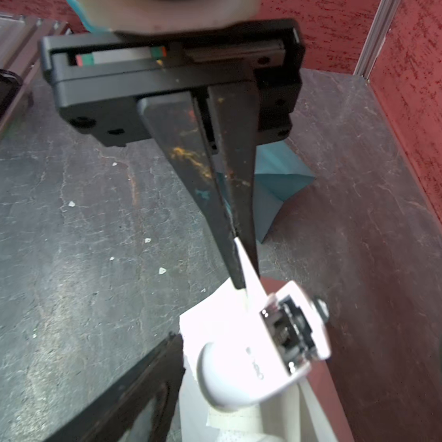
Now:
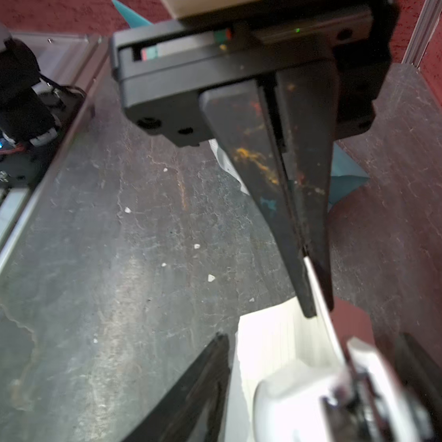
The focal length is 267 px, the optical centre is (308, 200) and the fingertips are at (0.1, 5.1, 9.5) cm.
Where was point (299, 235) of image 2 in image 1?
[229, 219]
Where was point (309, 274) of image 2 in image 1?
[239, 252]
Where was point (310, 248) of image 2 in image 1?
[239, 230]
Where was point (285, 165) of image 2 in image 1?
[216, 162]
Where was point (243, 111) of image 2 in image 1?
[179, 117]
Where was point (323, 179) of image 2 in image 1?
[248, 174]
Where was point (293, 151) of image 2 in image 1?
[223, 151]
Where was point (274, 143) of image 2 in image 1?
[207, 144]
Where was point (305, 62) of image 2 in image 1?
[231, 81]
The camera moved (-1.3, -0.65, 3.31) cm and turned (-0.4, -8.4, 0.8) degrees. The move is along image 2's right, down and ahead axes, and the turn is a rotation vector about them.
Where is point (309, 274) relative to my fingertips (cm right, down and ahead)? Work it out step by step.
In image 1: (239, 252)
Lens distortion: small
Corrected for the turn = (239, 252) rotated by (0.4, 8.4, -0.8) degrees = (280, 249)
Shift in x = 280 − 309 = -29 px
Pixels from centre = 280 − 308 = -28 px
Depth = (focal length × move right − pixels from centre × move ahead) / shift = (267 × (-1.3) − (-28) × 3.31) / (-29) = (-347.1 − (-92.68)) / (-29) = -254.42 / (-29) = 8.8 cm
Right of the camera = (x − centre x) × depth / focal length = (309 − 308) × 8.8 / 267 = 0.0 cm
Down from the camera = (y − centre y) × depth / focal length = (274 − 200) × 8.8 / 267 = 2.4 cm
From the fingertips = (right, down, depth) − fingertips = (0.0, 2.4, 8.8) − (0.1, 5.1, 9.5) = (-0.1, -2.7, -0.7) cm
Between the fingers? no
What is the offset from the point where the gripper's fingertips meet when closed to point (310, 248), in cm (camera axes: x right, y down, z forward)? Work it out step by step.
In image 1: (239, 230)
Lens distortion: small
Corrected for the turn = (239, 230) rotated by (0.4, 8.4, -0.8) degrees = (280, 228)
Shift in x = 280 − 310 = -30 px
Pixels from centre = 280 − 308 = -28 px
Depth = (focal length × move right − pixels from centre × move ahead) / shift = (267 × (-1.3) − (-28) × 3.31) / (-30) = (-347.1 − (-92.68)) / (-30) = -254.42 / (-30) = 8.5 cm
Right of the camera = (x − centre x) × depth / focal length = (310 − 308) × 8.5 / 267 = 0.1 cm
Down from the camera = (y − centre y) × depth / focal length = (248 − 200) × 8.5 / 267 = 1.5 cm
From the fingertips = (right, down, depth) − fingertips = (0.1, 1.5, 8.5) − (0.1, 5.1, 9.5) = (0.0, -3.6, -1.0) cm
Between the fingers? no
